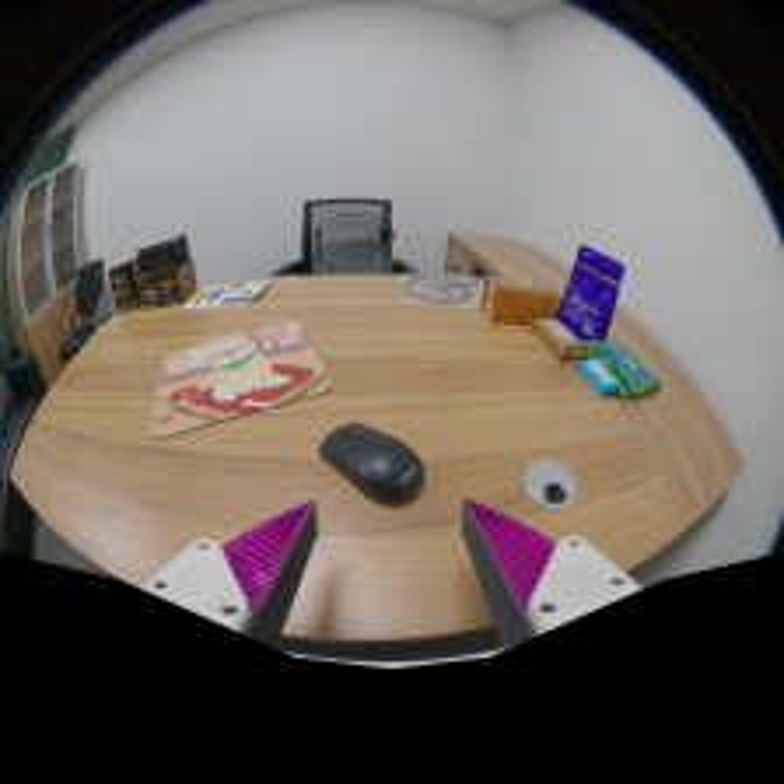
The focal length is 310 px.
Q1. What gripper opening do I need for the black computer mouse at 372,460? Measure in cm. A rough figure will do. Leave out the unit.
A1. 6

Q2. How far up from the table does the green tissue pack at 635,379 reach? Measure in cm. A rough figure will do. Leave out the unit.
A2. 4

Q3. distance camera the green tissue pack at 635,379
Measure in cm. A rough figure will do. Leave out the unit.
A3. 42

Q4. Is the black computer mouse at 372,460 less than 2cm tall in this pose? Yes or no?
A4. no

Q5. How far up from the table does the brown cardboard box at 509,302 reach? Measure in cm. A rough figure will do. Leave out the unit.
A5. 8

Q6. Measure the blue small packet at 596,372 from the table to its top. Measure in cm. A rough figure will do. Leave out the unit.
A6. 2

